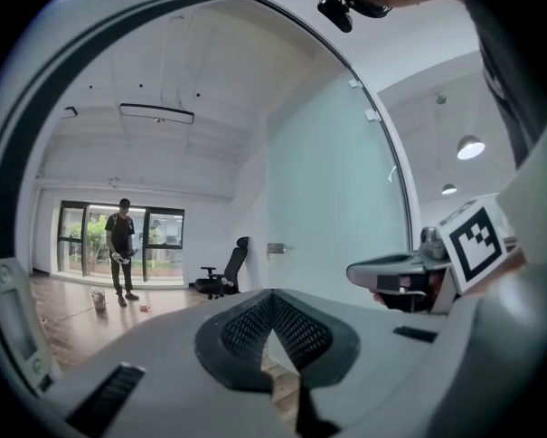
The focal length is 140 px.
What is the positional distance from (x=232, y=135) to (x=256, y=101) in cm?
99.7

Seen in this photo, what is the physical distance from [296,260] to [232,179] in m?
3.02

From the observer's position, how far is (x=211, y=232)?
10.130ft

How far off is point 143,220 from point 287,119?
142.32 inches

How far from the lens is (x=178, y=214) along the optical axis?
9.416 ft

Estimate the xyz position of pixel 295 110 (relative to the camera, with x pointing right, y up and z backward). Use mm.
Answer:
(214, 1044, -1111)

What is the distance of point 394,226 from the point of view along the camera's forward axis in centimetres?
53.2

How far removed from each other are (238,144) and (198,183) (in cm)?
136.5

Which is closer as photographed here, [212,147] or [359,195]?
[359,195]

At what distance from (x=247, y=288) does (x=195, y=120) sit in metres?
3.42

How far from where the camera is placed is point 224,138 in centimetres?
282.9

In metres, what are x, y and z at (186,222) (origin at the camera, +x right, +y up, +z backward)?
(-2.023, -0.073, -2.857)

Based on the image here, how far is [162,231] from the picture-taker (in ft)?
8.87

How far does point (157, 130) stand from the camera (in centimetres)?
218.2

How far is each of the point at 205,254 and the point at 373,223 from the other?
3263mm

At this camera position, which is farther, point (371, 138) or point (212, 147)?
point (212, 147)

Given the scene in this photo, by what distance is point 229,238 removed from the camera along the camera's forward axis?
10.589ft

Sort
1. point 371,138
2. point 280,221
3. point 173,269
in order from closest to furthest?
point 371,138 < point 280,221 < point 173,269

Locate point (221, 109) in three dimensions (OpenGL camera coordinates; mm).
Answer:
(-970, 2107, -2095)

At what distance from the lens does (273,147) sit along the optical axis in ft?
4.35

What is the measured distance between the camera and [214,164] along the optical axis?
10.538 ft

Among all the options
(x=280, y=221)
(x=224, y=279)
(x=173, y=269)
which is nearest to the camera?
(x=280, y=221)
